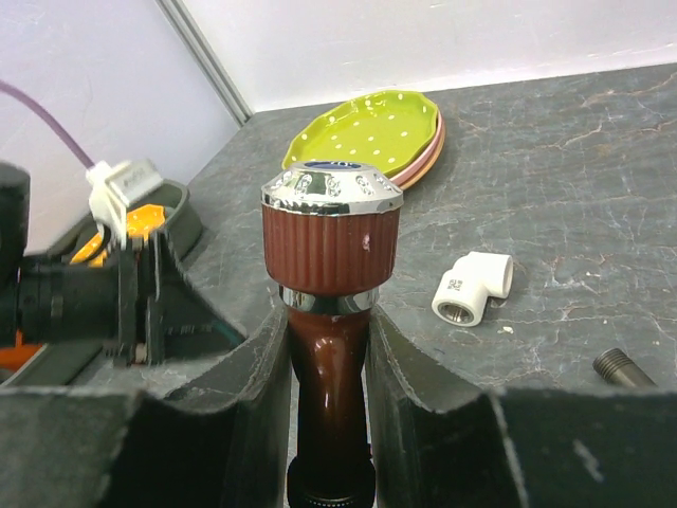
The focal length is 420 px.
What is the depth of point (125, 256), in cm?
29.1
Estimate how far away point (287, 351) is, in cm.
10.7
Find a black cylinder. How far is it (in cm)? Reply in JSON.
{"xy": [617, 369], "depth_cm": 24.3}
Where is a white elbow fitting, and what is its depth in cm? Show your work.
Pixel: (480, 275)
Opposite edges: (442, 318), (505, 255)
Apparent span = √((505 − 442)² + (318 − 255)²) = 89 px
Actual span ≈ 6.8 cm
Depth = focal length × actual span / apparent span = 420 × 6.8 / 89 = 32.1 cm
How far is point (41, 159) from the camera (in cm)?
63.5
